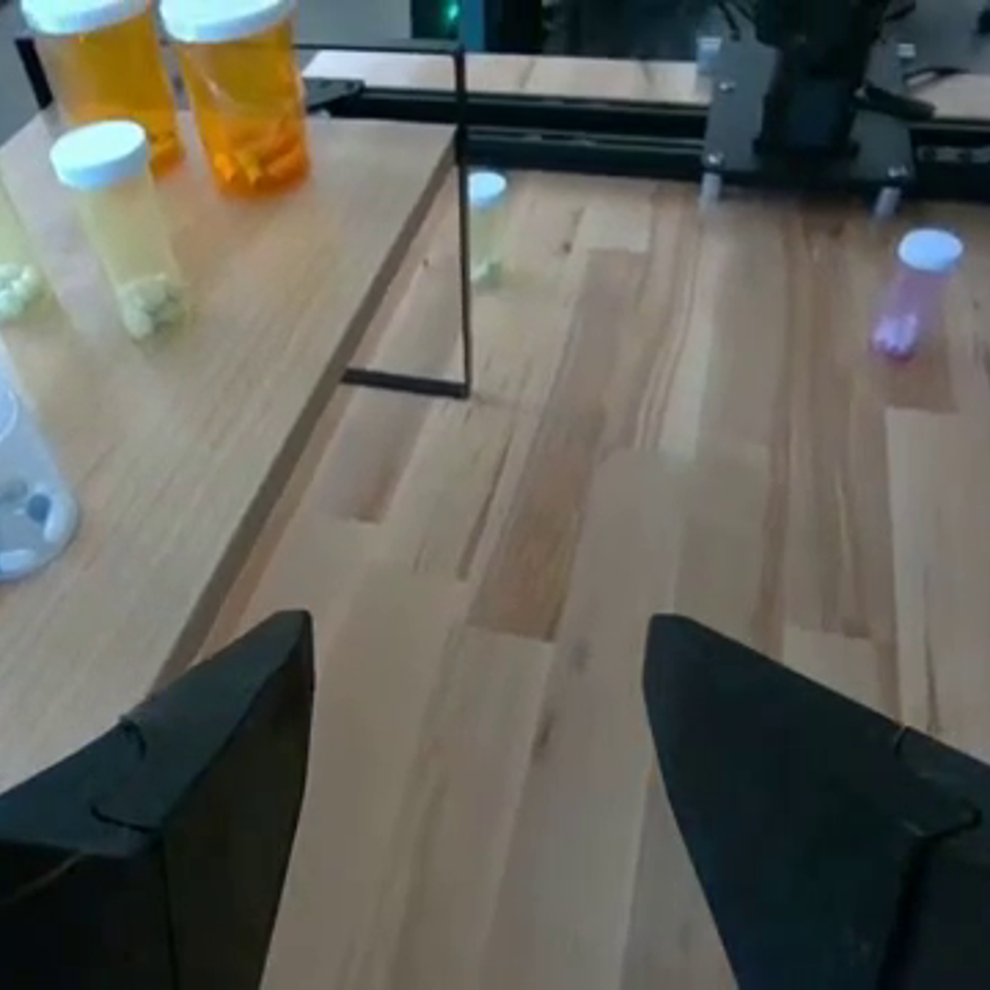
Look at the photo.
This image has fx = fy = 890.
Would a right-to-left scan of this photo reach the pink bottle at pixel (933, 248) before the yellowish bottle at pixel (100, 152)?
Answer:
Yes.
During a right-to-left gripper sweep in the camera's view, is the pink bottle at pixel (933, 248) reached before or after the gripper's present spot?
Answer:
Before.
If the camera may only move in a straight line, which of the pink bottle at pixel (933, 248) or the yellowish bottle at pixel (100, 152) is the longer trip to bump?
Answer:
The pink bottle.
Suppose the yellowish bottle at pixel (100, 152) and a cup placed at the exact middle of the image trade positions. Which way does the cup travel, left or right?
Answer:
Left.
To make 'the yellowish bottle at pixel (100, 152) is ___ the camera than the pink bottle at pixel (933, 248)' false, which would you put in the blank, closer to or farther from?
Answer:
Farther from.
